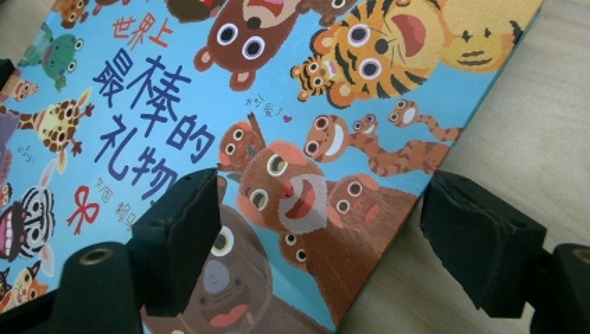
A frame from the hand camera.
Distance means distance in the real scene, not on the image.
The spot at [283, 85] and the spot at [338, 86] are 1 inch apart.
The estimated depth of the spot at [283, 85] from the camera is 5 inches.
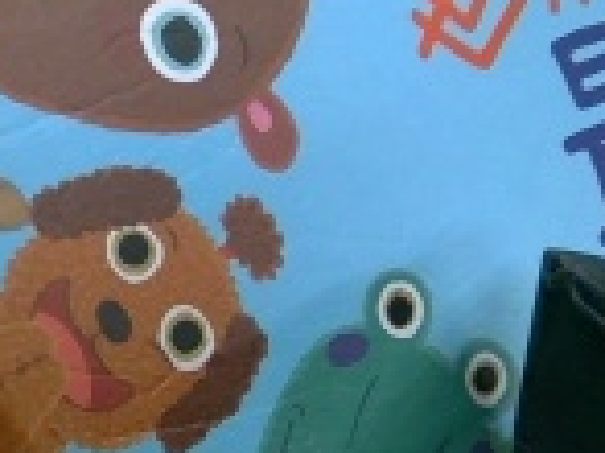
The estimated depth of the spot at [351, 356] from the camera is 4 inches.
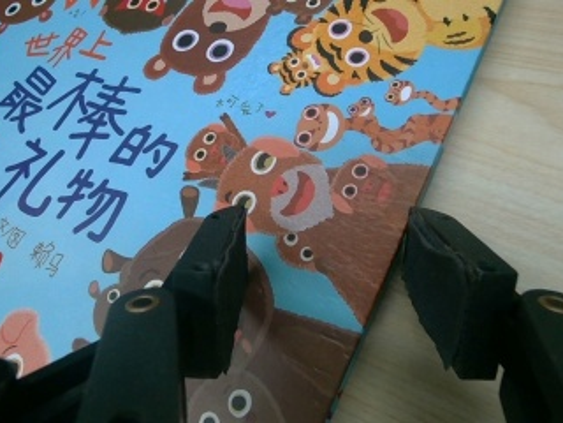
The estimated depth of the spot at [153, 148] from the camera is 5 inches.
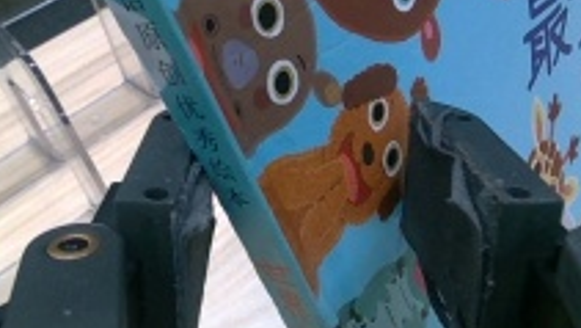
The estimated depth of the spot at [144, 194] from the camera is 3 inches.
